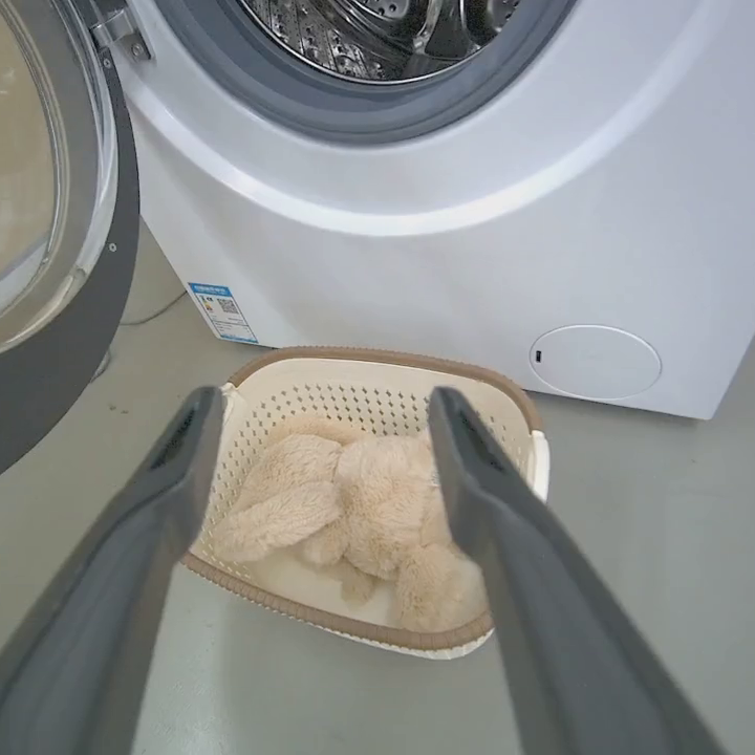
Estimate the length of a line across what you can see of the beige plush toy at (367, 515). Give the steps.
Real size ≈ 14.3 cm
Edge pixels: (342, 584), (398, 437)
Apparent size = √((398 - 342)² + (584 - 437)²) = 157 px
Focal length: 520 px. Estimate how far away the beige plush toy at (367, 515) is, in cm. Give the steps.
Distance from the camera = focal length × real size / apparent size = 520 × 14.3 / 157 = 47.4 cm
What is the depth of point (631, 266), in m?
0.40
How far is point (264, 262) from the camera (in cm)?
58.1
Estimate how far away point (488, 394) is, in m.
0.44
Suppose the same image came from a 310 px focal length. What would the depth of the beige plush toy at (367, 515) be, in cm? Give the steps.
Distance from the camera = focal length × real size / apparent size = 310 × 14.3 / 157 = 28.2 cm
